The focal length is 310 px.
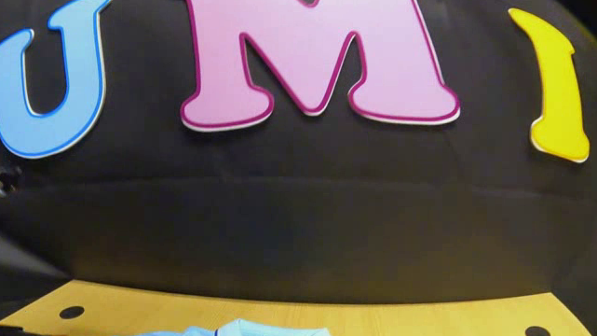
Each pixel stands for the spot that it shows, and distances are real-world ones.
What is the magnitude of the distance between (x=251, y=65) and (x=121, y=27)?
216mm

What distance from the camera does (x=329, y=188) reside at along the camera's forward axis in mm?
396

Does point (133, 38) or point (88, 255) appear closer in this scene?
point (133, 38)

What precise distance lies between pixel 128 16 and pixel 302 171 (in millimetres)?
369

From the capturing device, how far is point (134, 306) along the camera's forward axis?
41.7cm

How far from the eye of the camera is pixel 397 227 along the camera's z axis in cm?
40.5

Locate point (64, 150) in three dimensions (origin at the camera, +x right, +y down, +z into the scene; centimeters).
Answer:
(-37.4, -5.7, 38.7)

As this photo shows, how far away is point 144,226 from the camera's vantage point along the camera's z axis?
1.394ft

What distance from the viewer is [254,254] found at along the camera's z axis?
1.417 feet

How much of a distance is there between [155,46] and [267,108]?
0.628ft

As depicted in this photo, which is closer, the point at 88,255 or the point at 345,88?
the point at 345,88

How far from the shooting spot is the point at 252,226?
1.365 ft

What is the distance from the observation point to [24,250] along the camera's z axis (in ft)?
1.456

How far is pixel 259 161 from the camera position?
0.392 meters

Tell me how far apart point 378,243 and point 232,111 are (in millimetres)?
286

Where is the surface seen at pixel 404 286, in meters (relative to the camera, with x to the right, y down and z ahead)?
(0.185, 0.201, 0.437)

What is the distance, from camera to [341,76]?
0.367 metres

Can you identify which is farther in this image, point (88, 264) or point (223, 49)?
point (88, 264)

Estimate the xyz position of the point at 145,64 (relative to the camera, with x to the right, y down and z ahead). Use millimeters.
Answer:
(-199, -180, 367)

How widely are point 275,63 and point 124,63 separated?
21.6 cm

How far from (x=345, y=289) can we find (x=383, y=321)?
8.7 cm
